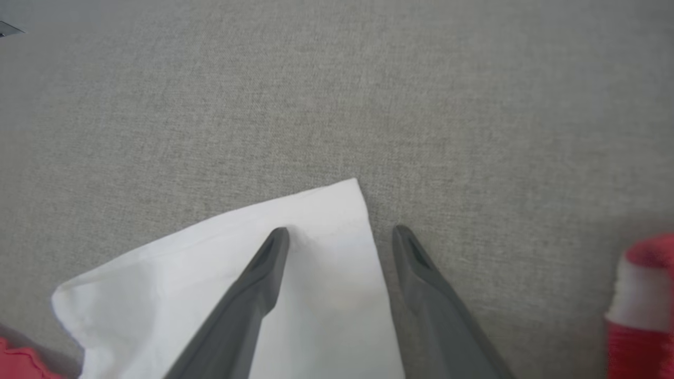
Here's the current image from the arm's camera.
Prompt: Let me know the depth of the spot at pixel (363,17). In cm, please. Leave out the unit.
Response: 13.8

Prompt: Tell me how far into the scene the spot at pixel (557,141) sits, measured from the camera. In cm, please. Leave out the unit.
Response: 10.2

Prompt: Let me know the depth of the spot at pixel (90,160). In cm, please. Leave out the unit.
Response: 15.7

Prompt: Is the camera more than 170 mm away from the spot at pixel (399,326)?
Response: nope

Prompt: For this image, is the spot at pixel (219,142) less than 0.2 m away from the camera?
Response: yep

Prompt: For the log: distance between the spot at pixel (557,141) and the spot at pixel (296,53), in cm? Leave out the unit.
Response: 12.9

